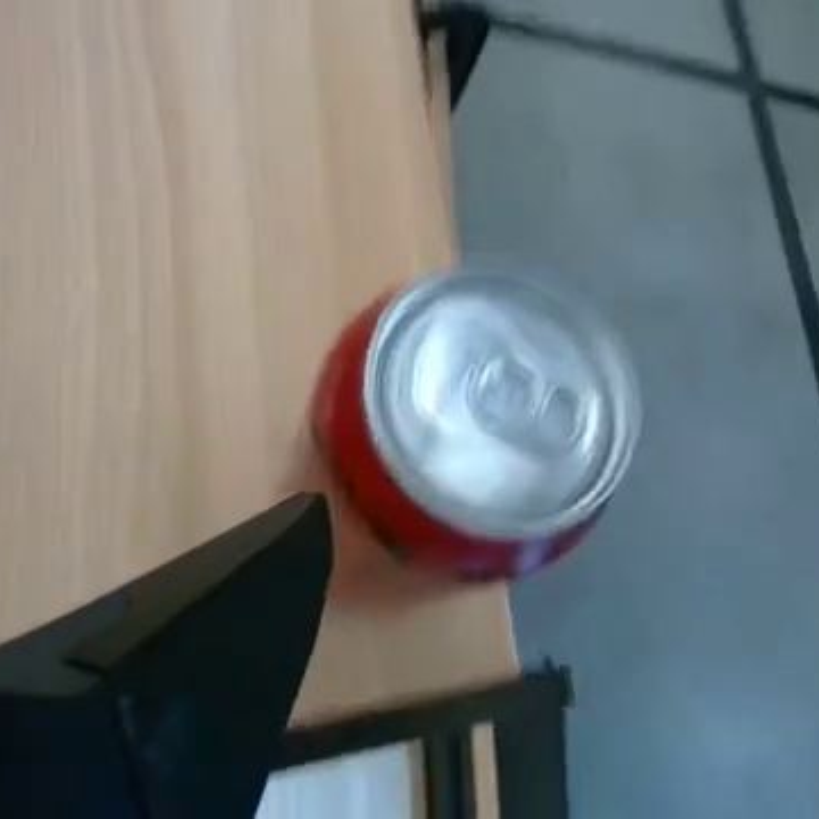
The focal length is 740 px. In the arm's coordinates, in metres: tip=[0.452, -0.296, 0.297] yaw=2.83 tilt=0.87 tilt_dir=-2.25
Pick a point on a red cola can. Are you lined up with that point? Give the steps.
Red cola can: at (474, 410)
Where the gripper would land if it went straight down: (499, 583)
Offset right in the picture ≈ -0.010 m
Offset up in the picture ≈ 0.028 m
Picture right, in the arm's axes = (cos(yaw), sin(yaw)) = (cos(2.83), sin(2.83)) = (-0.952, 0.307)
Picture up, in the arm's axes = (-sin(yaw), cos(yaw)) = (-0.307, -0.952)
Move = offset right · picture right + offset up · picture up = -0.010 · (-0.952, 0.307) + 0.028 · (-0.307, -0.952) = (0.001, -0.030) m
Target = tip + move = (0.452, -0.296) + (0.001, -0.030) = (0.453, -0.326) m
Length of the move = √(0.001² + (-0.030)²) = 0.030 m
Lined up (within 0.02 m)? 0.030 ≥ 0.02, so no
